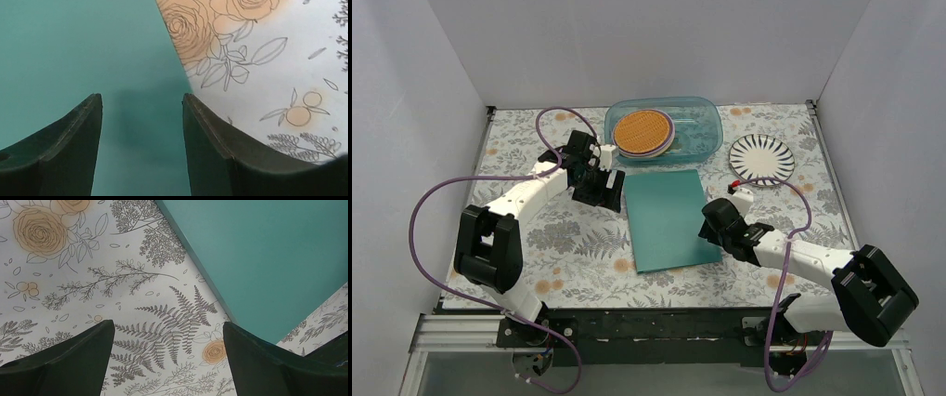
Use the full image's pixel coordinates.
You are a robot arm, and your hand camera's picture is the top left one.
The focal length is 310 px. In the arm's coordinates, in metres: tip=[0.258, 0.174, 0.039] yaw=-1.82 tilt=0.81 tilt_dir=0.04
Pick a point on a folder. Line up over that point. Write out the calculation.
Folder: pixel (10, 3)
Spot straight below the gripper: (156, 90)
Error right in the picture ≈ -0.094 m
Error up in the picture ≈ 0.050 m
Picture right, in the arm's axes = (cos(yaw), sin(yaw)) = (cos(-1.82), sin(-1.82)) = (-0.247, -0.969)
Picture up, in the arm's axes = (-sin(yaw), cos(yaw)) = (0.969, -0.247)
Move = error right × picture right + error up × picture up = -0.094 × (-0.247, -0.969) + 0.050 × (0.969, -0.247) = (0.072, 0.079) m
Target = tip + move = (0.258, 0.174) + (0.072, 0.079) = (0.330, 0.253) m
Distance to move = √(0.072² + 0.079²) = 0.107 m
Lined up before moving (within 0.02 m)? 0.107 ≥ 0.02, so no
